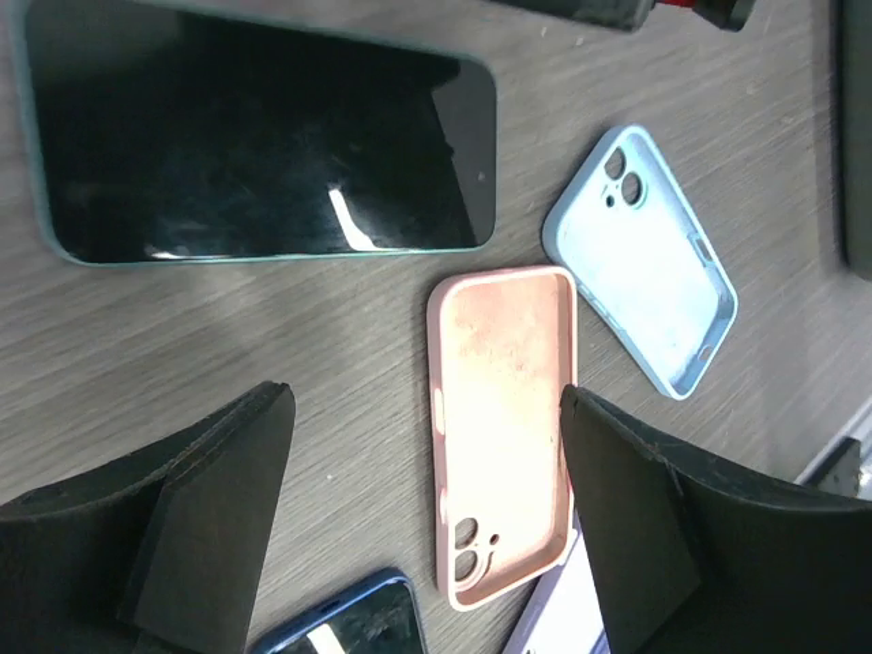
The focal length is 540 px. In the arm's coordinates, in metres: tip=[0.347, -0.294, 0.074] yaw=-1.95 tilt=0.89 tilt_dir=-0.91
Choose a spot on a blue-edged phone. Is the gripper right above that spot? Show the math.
Blue-edged phone: at (371, 619)
Going straight down, the gripper lands at: (344, 360)
Offset right in the picture ≈ 0.008 m
Offset up in the picture ≈ -0.107 m
Picture right, in the arm's axes = (cos(yaw), sin(yaw)) = (cos(-1.95), sin(-1.95)) = (-0.370, -0.929)
Picture up, in the arm's axes = (-sin(yaw), cos(yaw)) = (0.929, -0.370)
Move = offset right × picture right + offset up × picture up = 0.008 × (-0.370, -0.929) + (-0.107) × (0.929, -0.370) = (-0.102, 0.032) m
Goal = tip + move = (0.347, -0.294) + (-0.102, 0.032) = (0.245, -0.262) m
Length of the move = √((-0.102)² + 0.032²) = 0.107 m
Lined up (within 0.02 m)? 0.107 ≥ 0.02, so no
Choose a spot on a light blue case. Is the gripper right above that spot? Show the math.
Light blue case: at (641, 258)
Going straight down, the gripper lands at: (344, 360)
Offset right in the picture ≈ 0.163 m
Offset up in the picture ≈ 0.037 m
Picture right, in the arm's axes = (cos(yaw), sin(yaw)) = (cos(-1.95), sin(-1.95)) = (-0.370, -0.929)
Picture up, in the arm's axes = (-sin(yaw), cos(yaw)) = (0.929, -0.370)
Move = offset right × picture right + offset up × picture up = 0.163 × (-0.370, -0.929) + 0.037 × (0.929, -0.370) = (-0.026, -0.165) m
Goal = tip + move = (0.347, -0.294) + (-0.026, -0.165) = (0.321, -0.459) m
Length of the move = √((-0.026)² + (-0.165)²) = 0.167 m
Lined up (within 0.02 m)? 0.167 ≥ 0.02, so no
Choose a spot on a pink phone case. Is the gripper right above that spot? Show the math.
Pink phone case: at (504, 326)
Going straight down, the gripper lands at: (344, 360)
Offset right in the picture ≈ 0.074 m
Offset up in the picture ≈ 0.008 m
Picture right, in the arm's axes = (cos(yaw), sin(yaw)) = (cos(-1.95), sin(-1.95)) = (-0.370, -0.929)
Picture up, in the arm's axes = (-sin(yaw), cos(yaw)) = (0.929, -0.370)
Move = offset right × picture right + offset up × picture up = 0.074 × (-0.370, -0.929) + 0.008 × (0.929, -0.370) = (-0.020, -0.072) m
Goal = tip + move = (0.347, -0.294) + (-0.020, -0.072) = (0.327, -0.366) m
Length of the move = √((-0.020)² + (-0.072)²) = 0.075 m
Lined up (within 0.02 m)? 0.075 ≥ 0.02, so no
